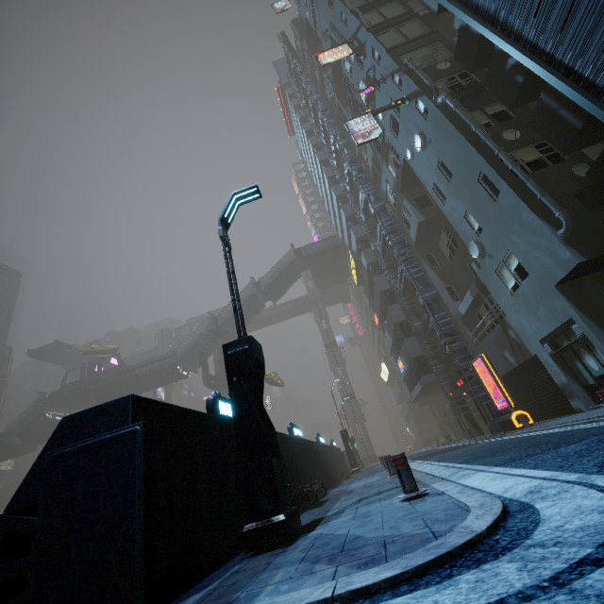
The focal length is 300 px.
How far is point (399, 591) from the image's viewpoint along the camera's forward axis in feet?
5.77

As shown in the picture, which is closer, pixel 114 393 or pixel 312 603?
pixel 312 603

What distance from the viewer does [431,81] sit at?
1395 cm

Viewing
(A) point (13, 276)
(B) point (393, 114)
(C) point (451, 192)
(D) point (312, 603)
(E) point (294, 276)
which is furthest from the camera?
(A) point (13, 276)

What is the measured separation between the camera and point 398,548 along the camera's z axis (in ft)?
7.90

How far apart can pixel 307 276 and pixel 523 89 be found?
4835 centimetres

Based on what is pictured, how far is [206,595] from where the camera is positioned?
9.12 feet

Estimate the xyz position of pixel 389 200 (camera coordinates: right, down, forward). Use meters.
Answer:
(7.21, -8.38, 24.94)

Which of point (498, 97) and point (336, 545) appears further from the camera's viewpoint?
point (498, 97)

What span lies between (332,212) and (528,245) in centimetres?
2801

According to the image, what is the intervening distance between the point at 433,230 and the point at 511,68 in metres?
11.2

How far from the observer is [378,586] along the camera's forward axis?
1.83 metres

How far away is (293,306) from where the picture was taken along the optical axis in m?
58.8

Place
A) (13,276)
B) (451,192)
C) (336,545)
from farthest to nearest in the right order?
(13,276) > (451,192) > (336,545)

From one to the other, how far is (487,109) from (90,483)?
17.9 meters

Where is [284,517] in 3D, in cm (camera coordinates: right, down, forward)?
(-23, 282, 395)

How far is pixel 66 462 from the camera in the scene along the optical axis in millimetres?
3289

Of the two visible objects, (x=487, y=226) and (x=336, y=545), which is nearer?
(x=336, y=545)

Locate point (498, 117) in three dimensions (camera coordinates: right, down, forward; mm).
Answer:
(8475, -7947, 13008)

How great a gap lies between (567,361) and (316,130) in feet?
109

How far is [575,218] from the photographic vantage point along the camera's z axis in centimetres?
1005

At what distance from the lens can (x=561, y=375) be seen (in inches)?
467

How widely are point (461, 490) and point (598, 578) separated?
2.98m
